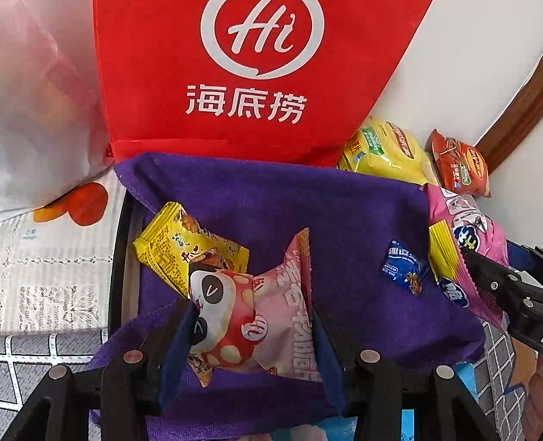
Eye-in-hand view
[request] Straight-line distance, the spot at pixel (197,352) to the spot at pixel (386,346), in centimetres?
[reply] roughly 17.4 cm
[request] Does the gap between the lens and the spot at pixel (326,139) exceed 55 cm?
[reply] nope
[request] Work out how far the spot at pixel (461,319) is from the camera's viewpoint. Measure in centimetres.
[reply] roughly 21.8 cm
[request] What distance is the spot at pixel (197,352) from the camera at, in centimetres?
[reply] roughly 10.3 cm
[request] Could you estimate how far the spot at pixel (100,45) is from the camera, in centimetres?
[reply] roughly 11.9 cm
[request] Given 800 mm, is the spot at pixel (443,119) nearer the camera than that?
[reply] yep
